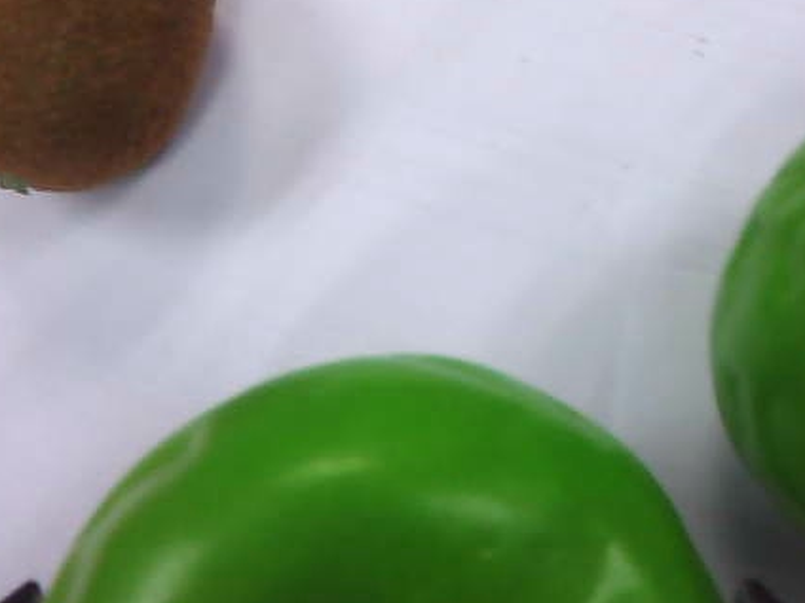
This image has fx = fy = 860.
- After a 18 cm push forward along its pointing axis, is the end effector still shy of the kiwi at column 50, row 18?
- No
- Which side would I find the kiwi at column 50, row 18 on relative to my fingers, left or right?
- Left
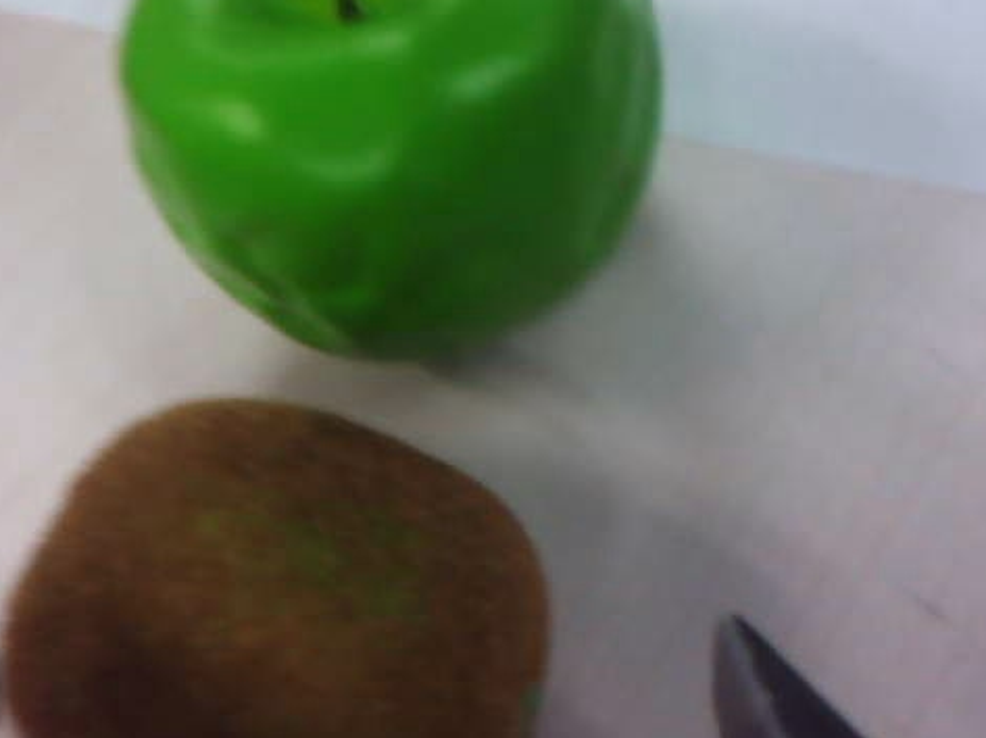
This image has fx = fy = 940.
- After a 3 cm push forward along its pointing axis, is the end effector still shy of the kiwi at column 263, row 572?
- No
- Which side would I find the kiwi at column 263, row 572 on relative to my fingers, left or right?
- Left
